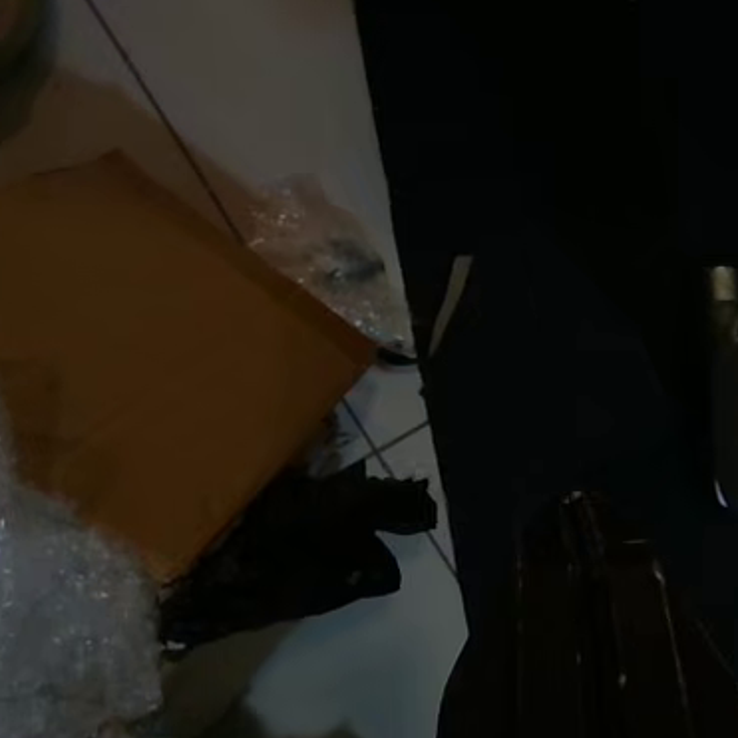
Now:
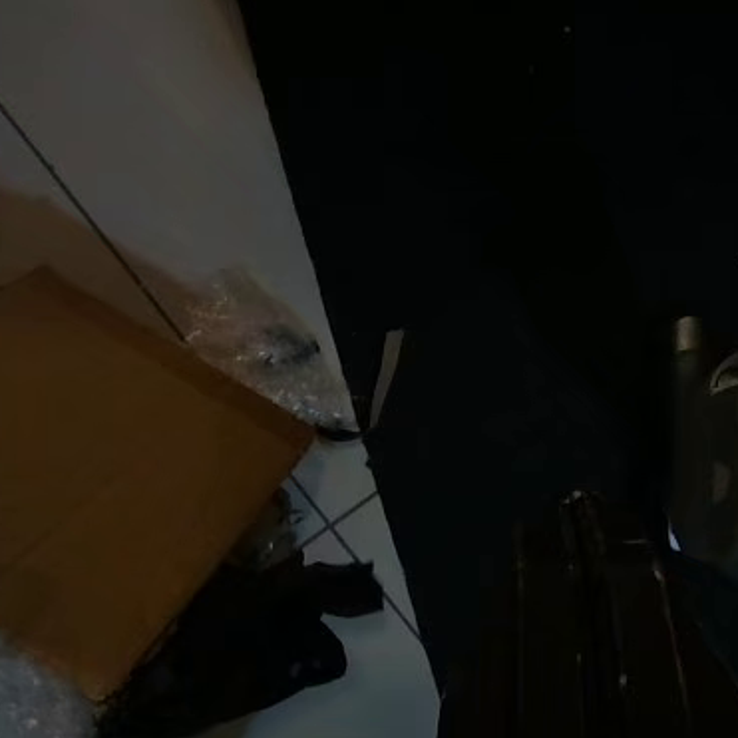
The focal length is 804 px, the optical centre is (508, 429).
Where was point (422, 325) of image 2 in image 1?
[494, 251]
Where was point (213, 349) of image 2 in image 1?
[278, 257]
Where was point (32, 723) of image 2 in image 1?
[102, 595]
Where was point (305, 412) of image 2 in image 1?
[366, 330]
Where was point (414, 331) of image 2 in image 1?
[479, 258]
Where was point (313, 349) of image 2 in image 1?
[378, 267]
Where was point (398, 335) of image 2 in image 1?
[466, 261]
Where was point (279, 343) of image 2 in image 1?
[345, 257]
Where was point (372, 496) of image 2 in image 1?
[423, 426]
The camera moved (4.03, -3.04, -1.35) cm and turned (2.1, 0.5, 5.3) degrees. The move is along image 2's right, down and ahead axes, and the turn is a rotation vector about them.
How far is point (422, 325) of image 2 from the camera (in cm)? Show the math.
Same point in image 1: (494, 251)
Lens distortion: small
Corrected for the turn = (494, 251) rotated by (-2.1, -0.5, -5.3) degrees = (472, 284)
Parallax in x = 472 - 422 = 50 px
Pixels from centre = 472 - 508 = -36 px
Depth = (focal length · move right - pixels from centre · move ahead) / parallax = (804 · 4.03 - (-36) · (-1.35)) / 50 = (3240.12 - 48.6) / 50 = 3191.52 / 50 = 63.8 cm
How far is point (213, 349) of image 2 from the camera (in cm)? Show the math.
Same point in image 1: (278, 257)
Lens distortion: small
Corrected for the turn = (278, 257) rotated by (-2.1, -0.5, -5.3) degrees = (258, 309)
Parallax in x = 258 - 213 = 45 px
Pixels from centre = 258 - 508 = -250 px
Depth = (focal length · move right - pixels from centre · move ahead) / parallax = (804 · 4.03 - (-250) · (-1.35)) / 45 = (3240.12 - 337.5) / 45 = 2902.62 / 45 = 64.5 cm
